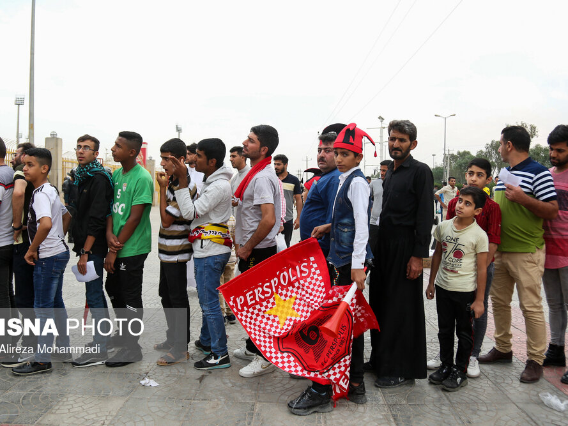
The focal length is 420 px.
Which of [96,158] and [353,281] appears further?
[96,158]

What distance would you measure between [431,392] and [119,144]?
129 inches

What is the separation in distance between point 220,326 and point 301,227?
1.08m

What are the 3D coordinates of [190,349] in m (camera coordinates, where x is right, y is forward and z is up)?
(-0.90, 4.07, -1.32)

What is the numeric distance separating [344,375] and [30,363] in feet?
8.35

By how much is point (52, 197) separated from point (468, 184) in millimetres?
3623

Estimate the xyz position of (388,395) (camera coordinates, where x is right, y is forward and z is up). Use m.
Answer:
(0.79, 3.18, -1.37)

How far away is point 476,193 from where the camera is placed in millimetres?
3296

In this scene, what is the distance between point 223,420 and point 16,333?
2274mm

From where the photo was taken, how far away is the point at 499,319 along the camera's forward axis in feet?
12.4

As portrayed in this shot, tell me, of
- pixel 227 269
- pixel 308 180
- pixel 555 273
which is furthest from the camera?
pixel 308 180

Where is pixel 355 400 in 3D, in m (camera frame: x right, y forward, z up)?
(0.52, 3.07, -1.36)

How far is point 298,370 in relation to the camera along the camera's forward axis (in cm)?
301

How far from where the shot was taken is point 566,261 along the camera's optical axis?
139 inches

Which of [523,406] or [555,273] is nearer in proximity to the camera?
[523,406]

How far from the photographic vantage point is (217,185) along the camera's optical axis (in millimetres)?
3552

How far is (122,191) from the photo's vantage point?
3.77 metres

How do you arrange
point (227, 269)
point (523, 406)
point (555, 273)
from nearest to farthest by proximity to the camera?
1. point (523, 406)
2. point (555, 273)
3. point (227, 269)

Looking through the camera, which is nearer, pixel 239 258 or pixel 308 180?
pixel 239 258

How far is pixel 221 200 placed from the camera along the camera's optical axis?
11.7ft

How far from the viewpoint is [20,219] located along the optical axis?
3.73 metres

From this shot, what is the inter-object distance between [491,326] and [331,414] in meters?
2.65

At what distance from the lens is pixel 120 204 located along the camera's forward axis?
3.76 metres
